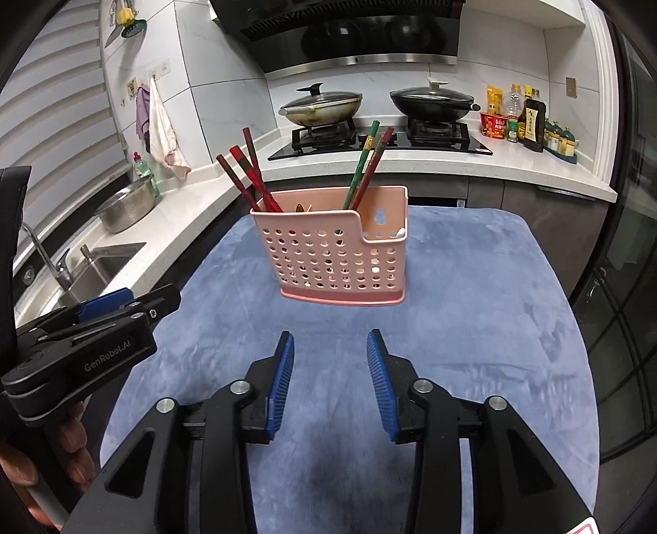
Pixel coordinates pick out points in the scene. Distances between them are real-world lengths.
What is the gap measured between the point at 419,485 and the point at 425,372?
0.243 meters

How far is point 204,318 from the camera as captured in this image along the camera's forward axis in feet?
1.255

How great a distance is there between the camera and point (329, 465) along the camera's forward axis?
0.672 ft

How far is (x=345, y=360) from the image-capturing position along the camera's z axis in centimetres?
29.5

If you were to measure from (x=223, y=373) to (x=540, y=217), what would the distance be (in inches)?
37.46

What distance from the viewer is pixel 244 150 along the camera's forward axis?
90.5 cm

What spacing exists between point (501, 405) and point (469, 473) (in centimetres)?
19.8

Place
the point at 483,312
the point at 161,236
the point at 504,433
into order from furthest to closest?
the point at 161,236
the point at 483,312
the point at 504,433

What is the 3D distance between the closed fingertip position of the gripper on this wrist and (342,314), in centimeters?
21.8

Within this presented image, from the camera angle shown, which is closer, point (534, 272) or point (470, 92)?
point (534, 272)

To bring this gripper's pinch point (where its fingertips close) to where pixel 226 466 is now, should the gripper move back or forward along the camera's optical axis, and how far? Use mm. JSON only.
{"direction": "back", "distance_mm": 81}

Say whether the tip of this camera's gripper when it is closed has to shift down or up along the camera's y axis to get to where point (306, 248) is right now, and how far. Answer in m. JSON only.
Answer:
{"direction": "up", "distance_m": 0.070}

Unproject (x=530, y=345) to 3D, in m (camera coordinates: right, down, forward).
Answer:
(0.262, 0.091, 0.247)

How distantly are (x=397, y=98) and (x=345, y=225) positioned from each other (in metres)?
0.782

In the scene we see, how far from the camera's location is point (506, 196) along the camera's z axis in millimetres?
613

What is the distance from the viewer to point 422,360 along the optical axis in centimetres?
27.5

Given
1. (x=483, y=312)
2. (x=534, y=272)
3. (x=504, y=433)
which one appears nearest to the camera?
(x=504, y=433)

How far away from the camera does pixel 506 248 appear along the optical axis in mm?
383

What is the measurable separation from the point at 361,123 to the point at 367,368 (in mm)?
1149

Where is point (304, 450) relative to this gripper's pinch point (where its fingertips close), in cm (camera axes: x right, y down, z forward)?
(-2.8, 14.6, 9.1)

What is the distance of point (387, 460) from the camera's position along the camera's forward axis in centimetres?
19.9

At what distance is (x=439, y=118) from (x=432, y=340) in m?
0.799

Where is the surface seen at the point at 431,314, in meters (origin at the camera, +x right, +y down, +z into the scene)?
(0.136, 0.052, 0.319)

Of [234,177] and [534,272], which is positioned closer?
[234,177]

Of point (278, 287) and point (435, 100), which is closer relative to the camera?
point (278, 287)

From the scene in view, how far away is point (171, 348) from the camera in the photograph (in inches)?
13.58

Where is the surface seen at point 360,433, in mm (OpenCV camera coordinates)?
(32, 163, 227)
